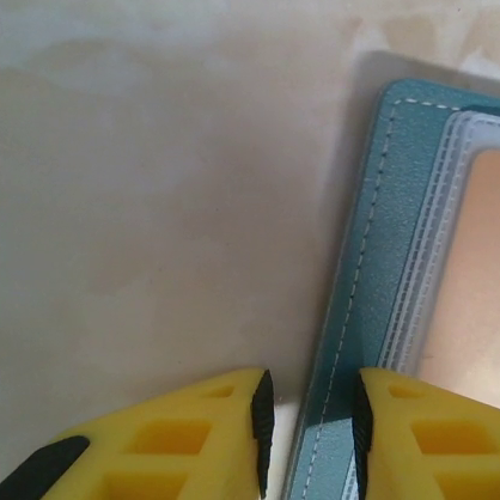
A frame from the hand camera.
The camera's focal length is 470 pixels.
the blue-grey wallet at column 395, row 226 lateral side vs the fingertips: Right.
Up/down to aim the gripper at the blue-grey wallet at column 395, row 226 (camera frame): Up.
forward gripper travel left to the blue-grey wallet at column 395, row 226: 5 millimeters.
